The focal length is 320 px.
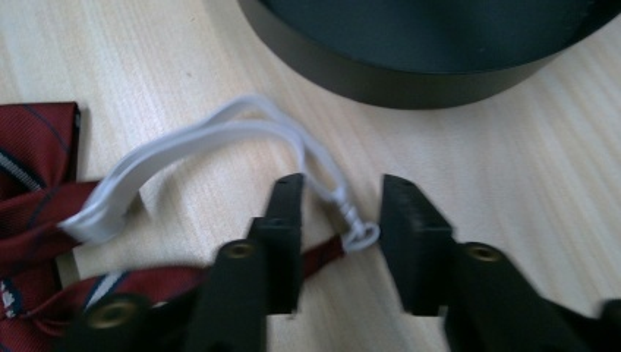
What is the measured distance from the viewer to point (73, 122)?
0.383 ft

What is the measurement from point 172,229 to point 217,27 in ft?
0.264

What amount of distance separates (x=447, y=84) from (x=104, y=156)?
12.3 centimetres

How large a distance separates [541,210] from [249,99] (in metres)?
0.114

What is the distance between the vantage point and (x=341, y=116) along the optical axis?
12.0 cm

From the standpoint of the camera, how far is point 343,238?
0.371 feet

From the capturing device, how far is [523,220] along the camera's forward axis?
115 millimetres

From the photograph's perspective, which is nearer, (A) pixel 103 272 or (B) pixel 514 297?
(B) pixel 514 297

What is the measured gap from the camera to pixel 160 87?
0.402 feet

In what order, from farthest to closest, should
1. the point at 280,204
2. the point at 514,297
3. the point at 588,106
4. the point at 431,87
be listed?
the point at 588,106 > the point at 431,87 > the point at 280,204 > the point at 514,297

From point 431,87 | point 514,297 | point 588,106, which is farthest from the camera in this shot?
point 588,106

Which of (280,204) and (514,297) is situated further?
(280,204)

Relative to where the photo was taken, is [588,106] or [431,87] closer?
[431,87]

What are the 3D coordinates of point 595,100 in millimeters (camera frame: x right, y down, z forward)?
(109, -29, 121)

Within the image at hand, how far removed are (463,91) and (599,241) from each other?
0.243ft

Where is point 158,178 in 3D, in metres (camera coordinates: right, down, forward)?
(-0.056, 0.001, 0.117)

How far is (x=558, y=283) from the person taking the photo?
111 mm

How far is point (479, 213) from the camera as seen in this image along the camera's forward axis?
0.378ft

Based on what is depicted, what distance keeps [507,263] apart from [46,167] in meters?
0.144

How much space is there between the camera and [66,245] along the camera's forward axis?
10.7 centimetres

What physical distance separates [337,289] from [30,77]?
0.143m

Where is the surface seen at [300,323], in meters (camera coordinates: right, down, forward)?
(-0.003, 0.051, 0.110)

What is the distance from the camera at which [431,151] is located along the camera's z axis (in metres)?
0.118
